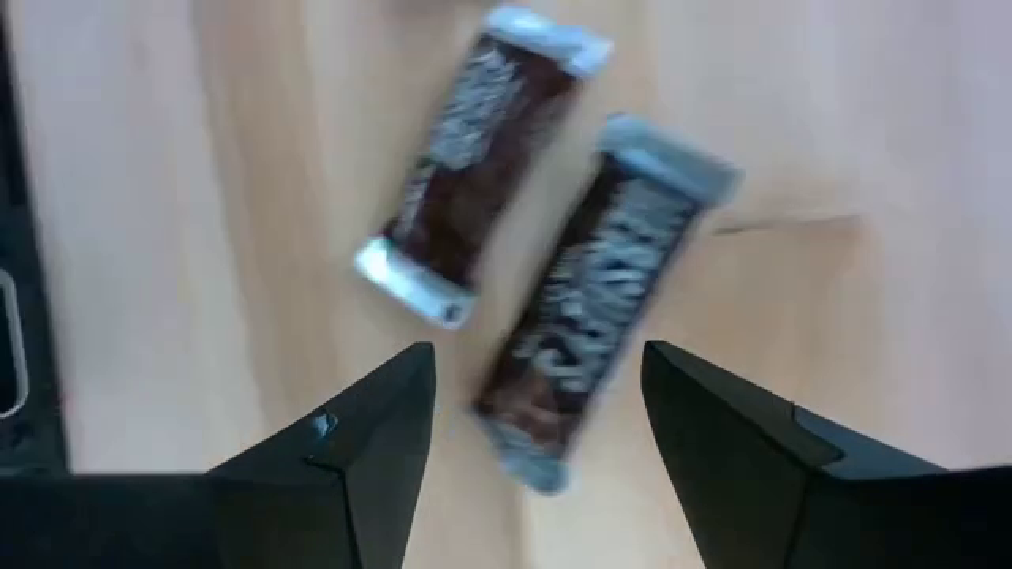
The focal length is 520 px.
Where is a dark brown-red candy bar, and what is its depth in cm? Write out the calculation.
Position in the image: (661, 182)
Endpoints: (509, 471), (676, 143)
Size in pixels = √((676 − 509)² + (471 − 143)²) = 368 px
Real size ≈ 8.8 cm
Depth = focal length × real size / size in pixels = 520 × 8.8 / 368 = 12.4 cm
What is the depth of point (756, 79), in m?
0.12
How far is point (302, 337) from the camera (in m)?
0.14
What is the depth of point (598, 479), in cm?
13.0
